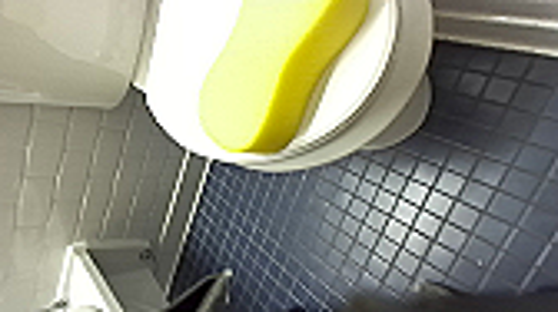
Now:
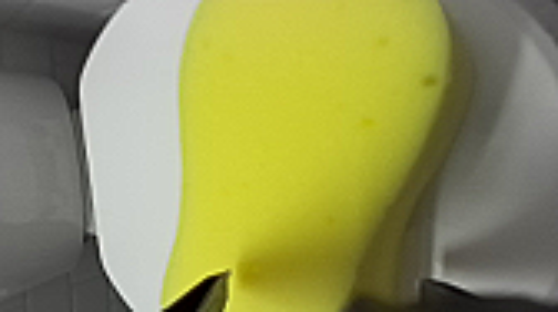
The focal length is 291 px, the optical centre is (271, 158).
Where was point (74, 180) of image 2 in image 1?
[133, 40]
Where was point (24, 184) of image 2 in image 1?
[103, 27]
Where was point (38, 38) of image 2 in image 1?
out of view
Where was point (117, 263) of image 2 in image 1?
[147, 101]
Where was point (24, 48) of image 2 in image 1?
out of view
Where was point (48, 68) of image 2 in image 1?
out of view
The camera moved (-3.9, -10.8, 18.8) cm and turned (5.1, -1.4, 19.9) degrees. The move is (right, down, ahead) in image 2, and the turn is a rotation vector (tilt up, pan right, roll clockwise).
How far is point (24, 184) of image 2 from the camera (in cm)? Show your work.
In image 1: (103, 27)
Lens distortion: small
With the camera's turn undone = (103, 27) rotated by (-5.1, 1.4, -19.9) degrees = (88, 118)
Shift in y = 118 - 184 = -66 px
Pixels from centre = 118 - 158 = -40 px
Depth = (focal length * move down - pixels from centre * move ahead) / shift = (291 * (-10.8) - (-40) * 18.8) / (-66) = (-3142.8 - (-752)) / (-66) = -2390.8 / (-66) = 36.2 cm
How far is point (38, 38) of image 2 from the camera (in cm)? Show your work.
In image 1: out of view, so can't triangulate
Estimated depth ≈ 56.0 cm
